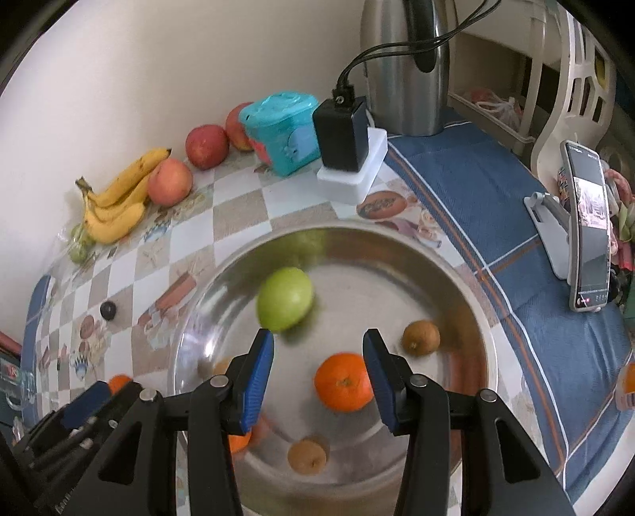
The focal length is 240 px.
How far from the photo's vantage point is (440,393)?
66 mm

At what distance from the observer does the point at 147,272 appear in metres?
0.252

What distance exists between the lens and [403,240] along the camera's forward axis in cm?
17.0

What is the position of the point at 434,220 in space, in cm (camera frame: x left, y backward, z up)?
(-11.4, -21.1, 5.1)

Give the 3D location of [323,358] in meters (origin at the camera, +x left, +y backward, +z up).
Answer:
(-0.005, -0.173, -0.063)

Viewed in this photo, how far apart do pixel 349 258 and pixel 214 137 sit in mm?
282

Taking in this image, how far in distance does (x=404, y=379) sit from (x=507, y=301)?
0.155 m

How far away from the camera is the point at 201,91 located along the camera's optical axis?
0.291m

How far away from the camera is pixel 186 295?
22.3 cm

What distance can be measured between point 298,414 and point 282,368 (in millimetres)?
38

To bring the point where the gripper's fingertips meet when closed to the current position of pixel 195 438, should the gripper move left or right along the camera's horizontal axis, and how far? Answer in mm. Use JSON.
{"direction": "left", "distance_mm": 33}

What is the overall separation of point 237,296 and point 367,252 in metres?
0.113

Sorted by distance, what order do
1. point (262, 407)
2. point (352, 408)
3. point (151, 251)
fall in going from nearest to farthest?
point (352, 408) → point (262, 407) → point (151, 251)

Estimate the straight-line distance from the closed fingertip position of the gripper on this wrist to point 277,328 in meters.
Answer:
0.056

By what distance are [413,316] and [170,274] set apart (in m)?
0.251

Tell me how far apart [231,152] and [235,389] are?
380 millimetres

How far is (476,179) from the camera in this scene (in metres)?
0.228

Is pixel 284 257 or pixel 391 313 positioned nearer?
pixel 391 313

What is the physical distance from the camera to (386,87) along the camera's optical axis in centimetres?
25.0

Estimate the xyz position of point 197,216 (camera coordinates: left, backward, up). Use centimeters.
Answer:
(15.1, -27.8, 7.1)

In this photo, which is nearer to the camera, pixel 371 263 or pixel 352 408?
pixel 352 408

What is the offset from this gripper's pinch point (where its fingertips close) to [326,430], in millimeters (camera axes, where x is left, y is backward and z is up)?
(-6, -17, -74)

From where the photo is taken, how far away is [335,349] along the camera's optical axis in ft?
0.573

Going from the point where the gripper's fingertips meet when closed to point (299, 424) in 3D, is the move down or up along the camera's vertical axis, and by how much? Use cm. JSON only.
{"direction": "down", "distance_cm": 7.2}

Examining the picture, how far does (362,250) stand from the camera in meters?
0.190

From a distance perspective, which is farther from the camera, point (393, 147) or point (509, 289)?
point (393, 147)

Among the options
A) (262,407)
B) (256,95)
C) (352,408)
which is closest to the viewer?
(352,408)
